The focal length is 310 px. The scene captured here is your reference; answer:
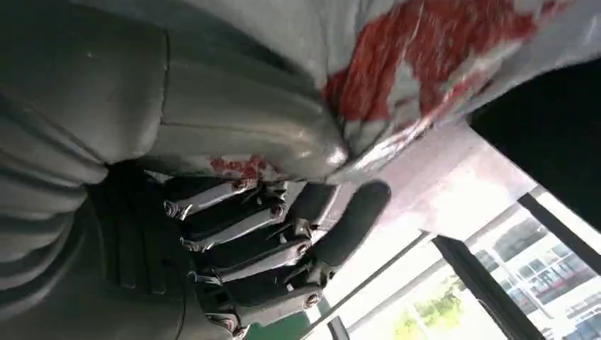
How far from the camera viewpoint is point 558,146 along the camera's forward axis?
210mm

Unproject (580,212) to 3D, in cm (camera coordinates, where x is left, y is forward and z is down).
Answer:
(-18.1, 19.7, 2.6)

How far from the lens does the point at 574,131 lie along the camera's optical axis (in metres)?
0.205

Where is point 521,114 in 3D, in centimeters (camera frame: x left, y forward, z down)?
(-16.7, 22.9, -4.3)

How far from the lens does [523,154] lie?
0.224 m

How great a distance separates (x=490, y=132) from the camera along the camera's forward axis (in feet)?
0.800

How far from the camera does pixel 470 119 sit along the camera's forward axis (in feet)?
0.846

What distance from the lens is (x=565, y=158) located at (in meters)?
0.206

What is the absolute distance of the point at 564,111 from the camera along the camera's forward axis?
21.1cm

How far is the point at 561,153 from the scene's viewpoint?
208 millimetres

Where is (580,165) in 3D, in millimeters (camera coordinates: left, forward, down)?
(-184, 200, -4)

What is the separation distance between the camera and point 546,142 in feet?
0.706
